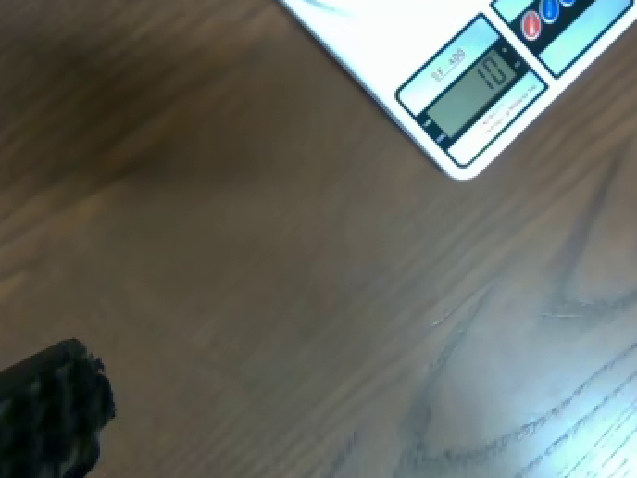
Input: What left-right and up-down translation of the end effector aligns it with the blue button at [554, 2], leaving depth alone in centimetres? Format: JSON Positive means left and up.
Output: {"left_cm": -9.1, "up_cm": 1.0}
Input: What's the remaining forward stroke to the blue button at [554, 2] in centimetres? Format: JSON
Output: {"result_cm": 27.2}
